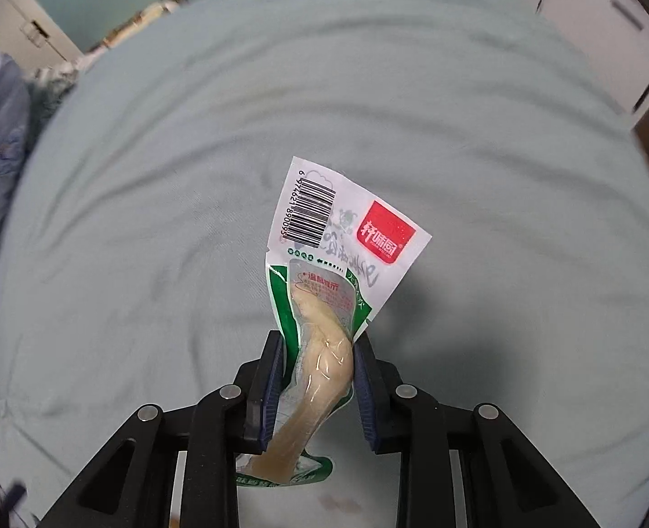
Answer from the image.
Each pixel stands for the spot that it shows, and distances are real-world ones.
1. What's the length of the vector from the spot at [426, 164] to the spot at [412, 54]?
130mm
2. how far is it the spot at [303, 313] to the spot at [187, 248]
110mm
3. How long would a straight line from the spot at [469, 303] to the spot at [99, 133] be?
411mm
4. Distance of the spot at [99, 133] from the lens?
235mm
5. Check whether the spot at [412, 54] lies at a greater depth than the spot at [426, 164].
Yes
